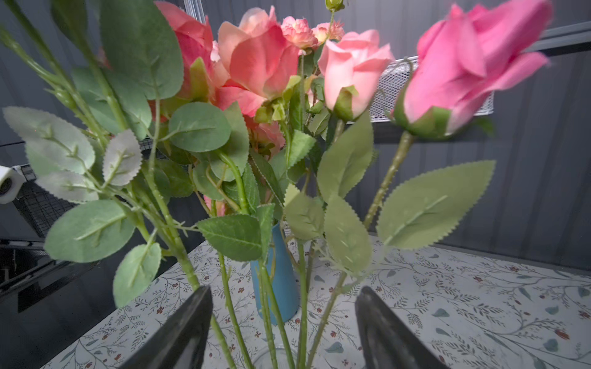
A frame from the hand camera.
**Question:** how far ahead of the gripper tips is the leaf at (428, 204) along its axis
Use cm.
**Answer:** Ignoring sideways offset, the leaf at (428, 204) is ahead of the fingertips along the approach axis by 4.4 cm.

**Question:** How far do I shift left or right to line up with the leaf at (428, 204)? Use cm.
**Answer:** The left/right displacement of the leaf at (428, 204) relative to the tool tip is 8.9 cm to the right.

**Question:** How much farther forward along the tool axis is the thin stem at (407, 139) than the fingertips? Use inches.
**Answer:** Counting only the direction the gripper points, the thin stem at (407, 139) is ahead of the jaw tips by 2.4 in.

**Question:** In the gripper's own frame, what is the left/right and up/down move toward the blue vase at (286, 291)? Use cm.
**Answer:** In the gripper frame, pointing the fingers straight at the blue vase at (286, 291) calls for a shift of 0.7 cm to the right and 30.0 cm down.

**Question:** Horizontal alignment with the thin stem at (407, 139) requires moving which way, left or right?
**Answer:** To grasp the thin stem at (407, 139), the jaws have to slide right.

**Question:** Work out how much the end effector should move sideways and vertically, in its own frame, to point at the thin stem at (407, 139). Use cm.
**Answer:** In gripper coordinates, pointing the fingers straight at the thin stem at (407, 139) calls for a shift of 7.7 cm to the right and 5.2 cm up.

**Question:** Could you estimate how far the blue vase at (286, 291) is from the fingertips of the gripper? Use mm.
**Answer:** The separation between the fingertips and the blue vase at (286, 291) measures 375 mm.

